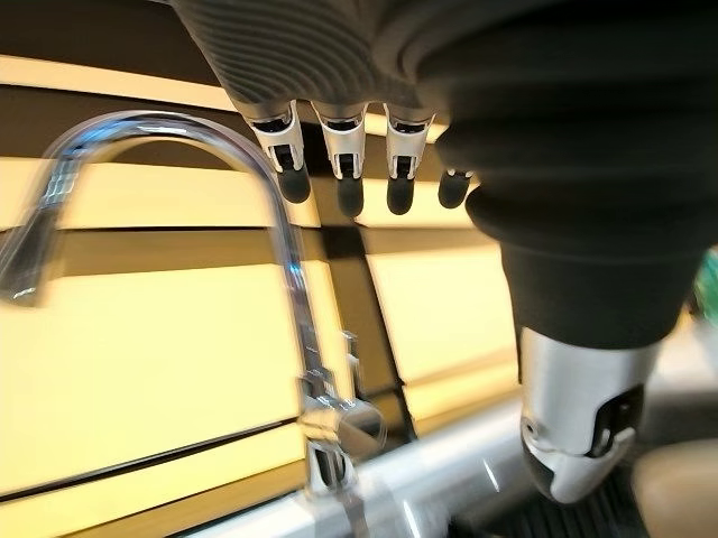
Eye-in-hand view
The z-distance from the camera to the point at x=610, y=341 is 2.9 inches.
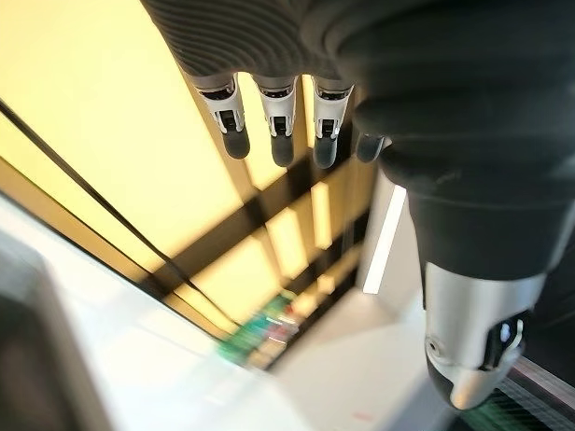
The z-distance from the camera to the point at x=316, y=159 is 7.4 inches.
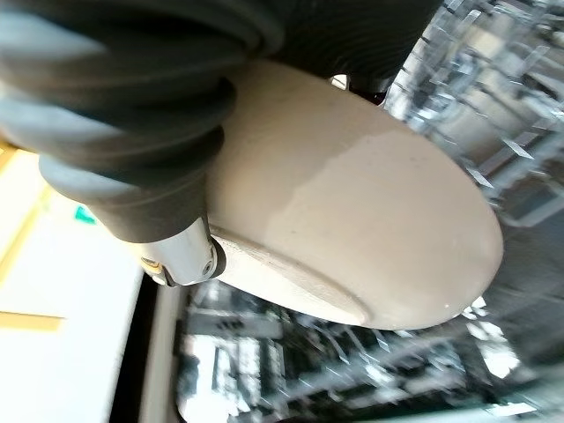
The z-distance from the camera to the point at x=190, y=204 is 2.9 inches.
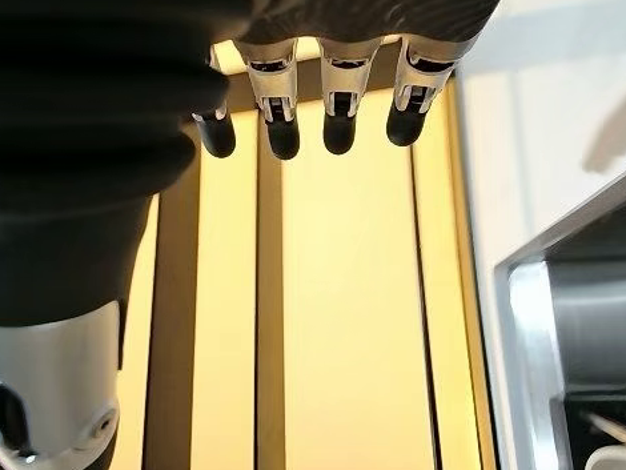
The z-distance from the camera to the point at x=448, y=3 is 3.3 inches.
